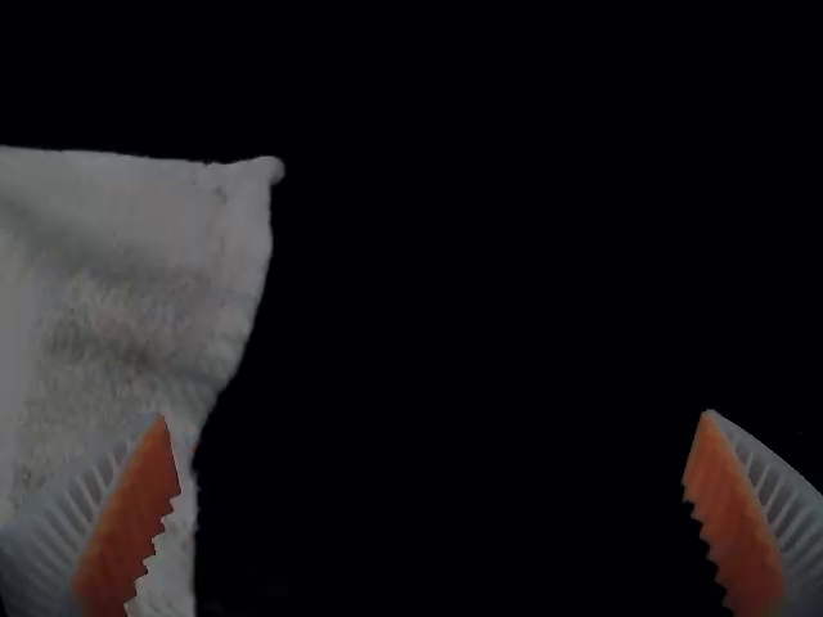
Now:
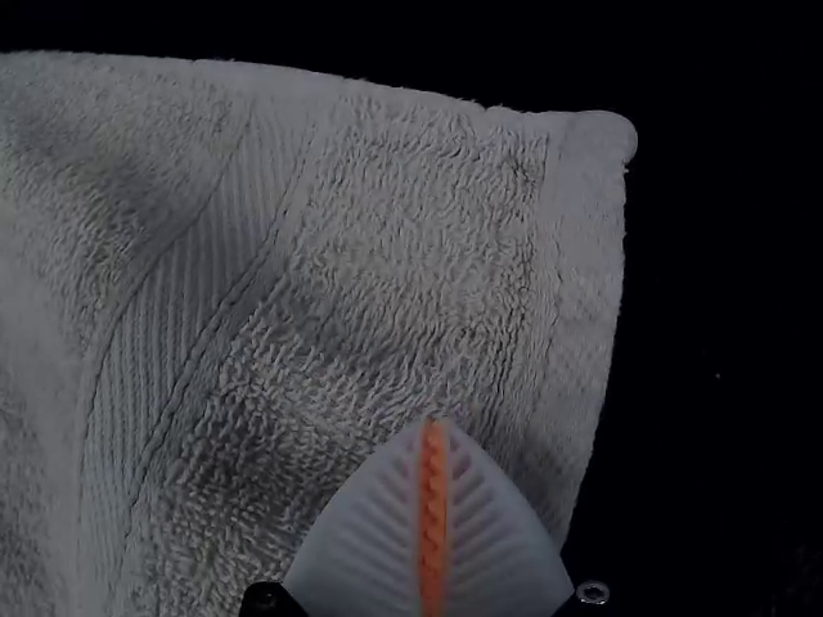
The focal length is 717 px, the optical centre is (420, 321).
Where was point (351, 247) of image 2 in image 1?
[138, 247]
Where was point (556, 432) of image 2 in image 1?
[238, 332]
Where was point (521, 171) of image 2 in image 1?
[222, 196]
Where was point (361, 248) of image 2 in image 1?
[143, 247]
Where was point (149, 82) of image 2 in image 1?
[39, 165]
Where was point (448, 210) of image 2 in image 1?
[187, 222]
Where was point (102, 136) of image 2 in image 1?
[12, 197]
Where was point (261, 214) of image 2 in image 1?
[95, 234]
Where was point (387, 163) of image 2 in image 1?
[159, 201]
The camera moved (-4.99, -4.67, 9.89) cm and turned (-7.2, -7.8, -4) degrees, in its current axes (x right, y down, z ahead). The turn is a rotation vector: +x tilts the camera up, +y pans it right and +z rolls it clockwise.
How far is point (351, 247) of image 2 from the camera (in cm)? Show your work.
In image 1: (138, 247)
Lens distortion: too large to triangulate
Depth by eye ≈ 13.5 cm
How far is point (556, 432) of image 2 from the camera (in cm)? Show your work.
In image 1: (238, 332)
Lens distortion: small
Corrected for the turn = (238, 332) rotated by (7.2, 7.8, 4) degrees = (341, 233)
Disparity in x = 341 − 556 = -215 px
Pixels from centre = 341 − 420 = -79 px
Depth = (focal length × move right − pixels from centre × move ahead) / disparity = (717 × (-4.99) − (-79) × 9.89) / (-215) = (-3577.83 − (-781.31)) / (-215) = -2796.52 / (-215) = 13.0 cm
